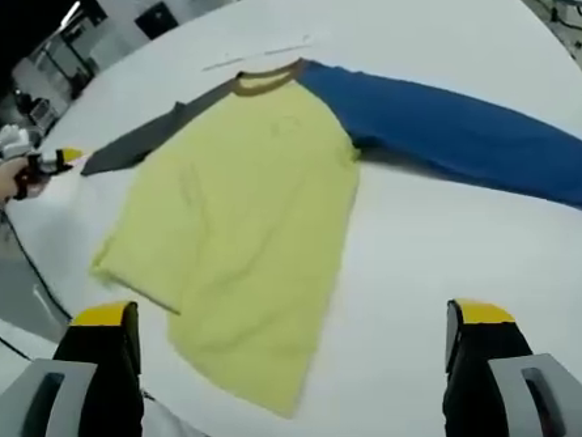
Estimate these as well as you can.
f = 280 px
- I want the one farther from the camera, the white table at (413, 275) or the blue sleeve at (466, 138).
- My answer is the blue sleeve.
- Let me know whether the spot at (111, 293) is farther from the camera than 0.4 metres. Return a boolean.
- false
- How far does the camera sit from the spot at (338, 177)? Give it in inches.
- The camera is 10.1 inches from the spot at (338, 177).
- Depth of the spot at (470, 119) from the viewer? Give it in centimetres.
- Looks like 23.1 centimetres.
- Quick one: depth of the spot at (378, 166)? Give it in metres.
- 0.252 metres from the camera.
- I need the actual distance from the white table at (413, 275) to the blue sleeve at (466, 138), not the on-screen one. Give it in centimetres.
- The distance is about 14.6 centimetres.
